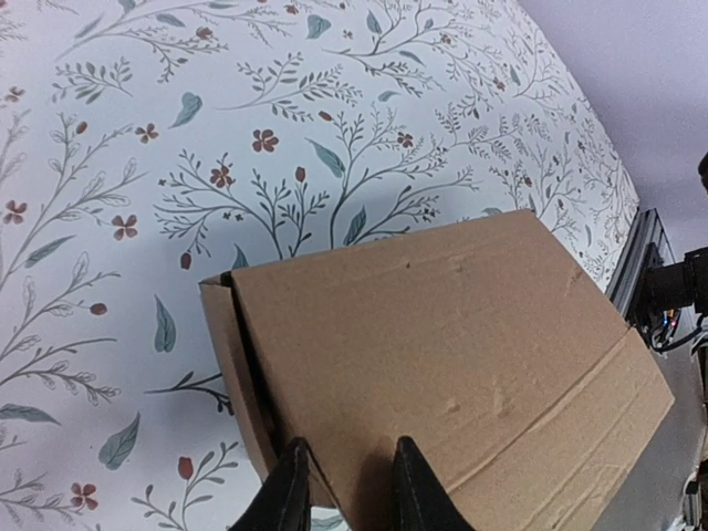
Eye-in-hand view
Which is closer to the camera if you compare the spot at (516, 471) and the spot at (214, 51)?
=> spot at (516, 471)
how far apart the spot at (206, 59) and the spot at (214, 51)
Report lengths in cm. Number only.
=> 0.9
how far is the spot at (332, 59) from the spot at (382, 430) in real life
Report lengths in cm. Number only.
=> 24.8
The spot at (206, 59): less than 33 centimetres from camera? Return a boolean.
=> true
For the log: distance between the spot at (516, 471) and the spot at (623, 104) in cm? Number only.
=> 63.9
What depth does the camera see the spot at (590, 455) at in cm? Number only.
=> 11.2
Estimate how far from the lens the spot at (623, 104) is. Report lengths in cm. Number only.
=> 47.8
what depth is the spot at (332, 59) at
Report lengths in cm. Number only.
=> 25.0
